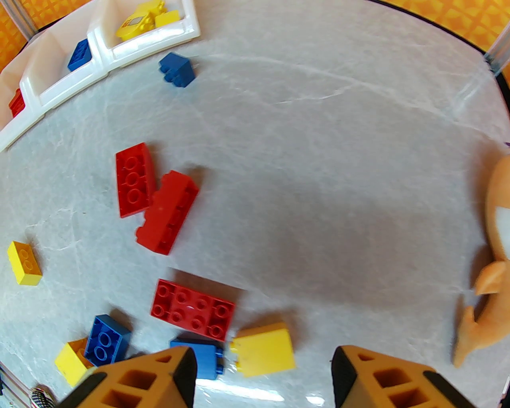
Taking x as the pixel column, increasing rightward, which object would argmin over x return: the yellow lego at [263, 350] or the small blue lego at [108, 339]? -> the small blue lego
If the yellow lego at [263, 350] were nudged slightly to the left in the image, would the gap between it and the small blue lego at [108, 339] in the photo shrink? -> yes
